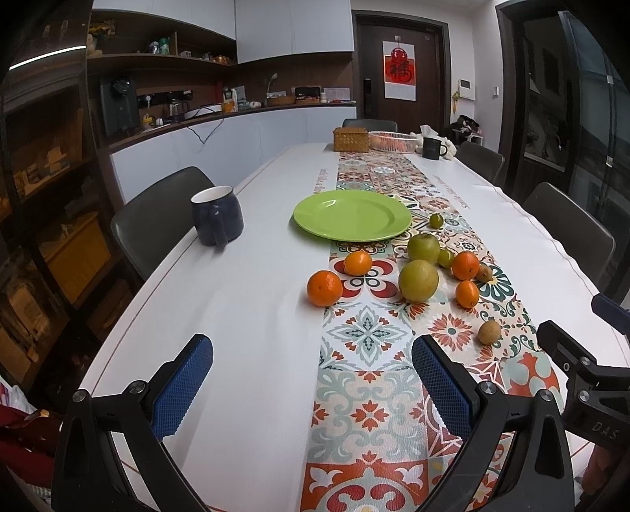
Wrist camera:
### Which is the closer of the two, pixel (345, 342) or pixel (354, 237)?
Pixel (345, 342).

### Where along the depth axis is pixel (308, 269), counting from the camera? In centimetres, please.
34.0 cm.

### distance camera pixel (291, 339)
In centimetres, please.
24.8 cm.

